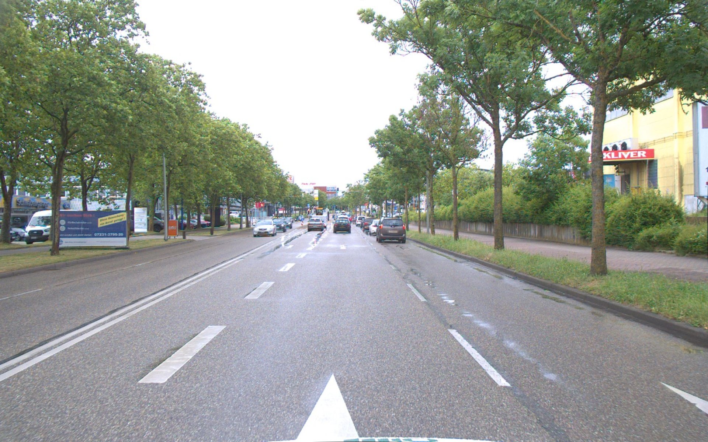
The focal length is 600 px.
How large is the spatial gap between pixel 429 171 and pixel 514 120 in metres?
21.5

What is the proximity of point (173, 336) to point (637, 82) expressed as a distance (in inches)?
450

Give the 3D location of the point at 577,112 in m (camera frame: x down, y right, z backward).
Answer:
(-3.65, 7.93, -21.69)

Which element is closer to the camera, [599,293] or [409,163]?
[599,293]

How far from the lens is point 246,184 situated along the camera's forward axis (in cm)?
6635

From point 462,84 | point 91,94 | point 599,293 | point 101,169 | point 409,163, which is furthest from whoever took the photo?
point 101,169

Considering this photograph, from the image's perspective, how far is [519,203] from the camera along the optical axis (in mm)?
38279

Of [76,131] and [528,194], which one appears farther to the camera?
[528,194]

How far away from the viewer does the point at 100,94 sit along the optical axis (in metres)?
24.2

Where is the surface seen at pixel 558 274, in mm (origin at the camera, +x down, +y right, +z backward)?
(1318, 4773, -14298)

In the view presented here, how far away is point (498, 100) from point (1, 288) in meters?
16.8

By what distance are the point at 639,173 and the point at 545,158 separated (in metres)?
15.5

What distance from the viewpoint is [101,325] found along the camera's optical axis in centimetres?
860

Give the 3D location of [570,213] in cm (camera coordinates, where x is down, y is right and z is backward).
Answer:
(-22, 1066, -3016)

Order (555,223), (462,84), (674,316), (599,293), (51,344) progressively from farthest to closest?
(555,223)
(462,84)
(599,293)
(674,316)
(51,344)

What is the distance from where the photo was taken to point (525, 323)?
9.00 meters

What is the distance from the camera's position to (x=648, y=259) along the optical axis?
18892 millimetres

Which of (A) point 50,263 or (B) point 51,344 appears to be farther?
(A) point 50,263

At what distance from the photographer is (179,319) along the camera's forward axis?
29.9 ft

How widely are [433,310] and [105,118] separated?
20249mm

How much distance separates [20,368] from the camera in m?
6.11

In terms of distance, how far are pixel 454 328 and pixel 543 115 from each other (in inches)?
600

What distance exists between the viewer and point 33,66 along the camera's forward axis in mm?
17931
